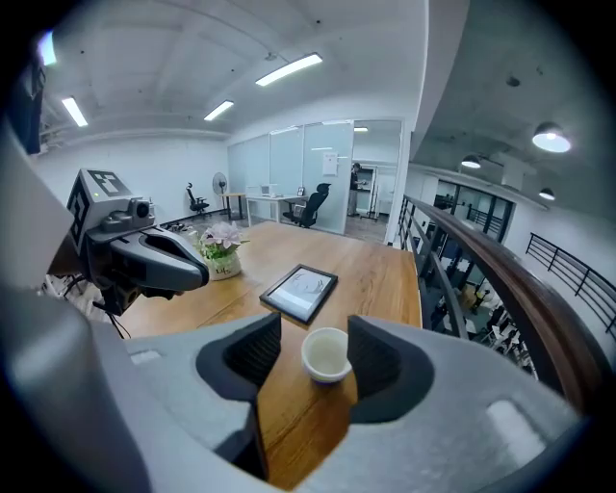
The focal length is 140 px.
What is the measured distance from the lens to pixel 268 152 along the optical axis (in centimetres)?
362.5

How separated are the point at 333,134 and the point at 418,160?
3.497 meters

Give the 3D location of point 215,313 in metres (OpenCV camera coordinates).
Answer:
(-0.251, 0.185, 0.324)

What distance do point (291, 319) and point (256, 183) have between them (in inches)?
182.75

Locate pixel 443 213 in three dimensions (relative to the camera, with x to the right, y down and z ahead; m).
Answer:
(0.744, -0.169, 0.635)

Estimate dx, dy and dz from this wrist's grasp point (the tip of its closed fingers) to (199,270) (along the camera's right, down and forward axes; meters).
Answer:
(-0.101, -0.027, 0.015)

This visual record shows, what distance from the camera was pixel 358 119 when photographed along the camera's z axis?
7.381 feet

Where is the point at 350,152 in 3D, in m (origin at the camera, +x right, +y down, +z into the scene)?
(0.824, -1.830, 2.593)

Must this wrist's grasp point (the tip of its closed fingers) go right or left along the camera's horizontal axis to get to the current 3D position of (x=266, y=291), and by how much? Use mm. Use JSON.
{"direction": "left", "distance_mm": 120}

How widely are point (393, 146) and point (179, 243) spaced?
470.0 centimetres

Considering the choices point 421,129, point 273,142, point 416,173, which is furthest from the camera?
point 416,173

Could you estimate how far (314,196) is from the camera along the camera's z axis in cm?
241.5

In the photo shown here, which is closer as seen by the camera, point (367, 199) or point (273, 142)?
point (273, 142)

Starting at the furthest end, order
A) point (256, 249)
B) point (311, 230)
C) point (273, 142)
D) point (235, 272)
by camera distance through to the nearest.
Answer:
1. point (273, 142)
2. point (311, 230)
3. point (256, 249)
4. point (235, 272)

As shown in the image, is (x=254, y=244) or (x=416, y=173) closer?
(x=254, y=244)

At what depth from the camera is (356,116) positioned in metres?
2.241

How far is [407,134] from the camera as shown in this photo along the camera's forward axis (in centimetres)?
192.1

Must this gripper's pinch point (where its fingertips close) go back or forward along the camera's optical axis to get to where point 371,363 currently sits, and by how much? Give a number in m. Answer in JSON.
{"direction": "back", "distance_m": 0.036}

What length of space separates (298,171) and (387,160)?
2.502m

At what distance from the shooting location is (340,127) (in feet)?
8.208

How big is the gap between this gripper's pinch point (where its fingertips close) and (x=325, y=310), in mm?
284

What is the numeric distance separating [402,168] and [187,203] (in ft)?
20.282

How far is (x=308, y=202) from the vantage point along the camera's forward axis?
8.127 ft

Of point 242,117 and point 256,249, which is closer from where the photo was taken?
point 256,249

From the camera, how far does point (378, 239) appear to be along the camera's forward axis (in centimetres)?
312.9

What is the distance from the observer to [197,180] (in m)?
4.128

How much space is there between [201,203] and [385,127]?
583.1cm
